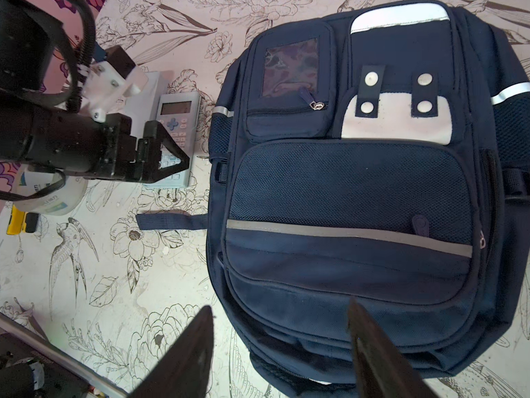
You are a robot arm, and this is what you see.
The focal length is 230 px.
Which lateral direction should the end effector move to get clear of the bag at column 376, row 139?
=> left
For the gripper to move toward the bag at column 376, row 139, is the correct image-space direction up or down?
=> up
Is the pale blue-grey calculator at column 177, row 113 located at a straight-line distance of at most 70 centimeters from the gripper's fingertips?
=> yep
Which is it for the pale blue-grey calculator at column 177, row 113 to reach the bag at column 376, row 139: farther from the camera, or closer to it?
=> closer
